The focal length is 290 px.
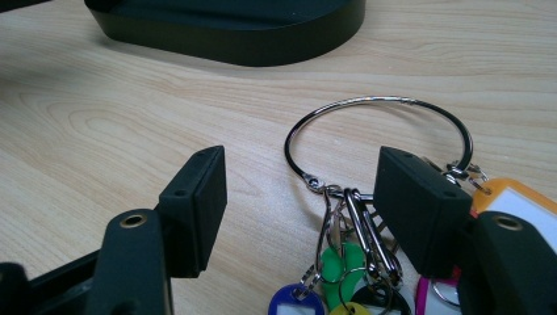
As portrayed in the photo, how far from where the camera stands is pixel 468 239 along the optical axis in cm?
6.5

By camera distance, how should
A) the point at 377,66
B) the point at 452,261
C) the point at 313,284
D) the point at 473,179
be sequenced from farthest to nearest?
1. the point at 377,66
2. the point at 473,179
3. the point at 313,284
4. the point at 452,261

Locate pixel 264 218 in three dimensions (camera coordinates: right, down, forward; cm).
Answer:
(-0.7, 3.0, 14.0)

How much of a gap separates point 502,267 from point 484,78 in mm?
170

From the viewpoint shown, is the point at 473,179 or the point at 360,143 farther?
the point at 360,143

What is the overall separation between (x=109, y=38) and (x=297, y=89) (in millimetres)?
220

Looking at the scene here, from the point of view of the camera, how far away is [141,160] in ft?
0.58

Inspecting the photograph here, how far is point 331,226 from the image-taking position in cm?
11.7

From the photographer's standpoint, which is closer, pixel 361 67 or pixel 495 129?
pixel 495 129

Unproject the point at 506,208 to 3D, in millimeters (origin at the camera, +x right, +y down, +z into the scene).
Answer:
(97, 22, 120)

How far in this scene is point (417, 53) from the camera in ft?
0.67

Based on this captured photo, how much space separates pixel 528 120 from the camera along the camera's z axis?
0.15 meters

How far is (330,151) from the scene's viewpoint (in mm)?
160

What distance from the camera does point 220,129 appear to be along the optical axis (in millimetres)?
184

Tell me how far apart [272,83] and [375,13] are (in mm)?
119

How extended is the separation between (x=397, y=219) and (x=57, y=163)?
207 millimetres

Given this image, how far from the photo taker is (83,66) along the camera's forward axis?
0.26 meters
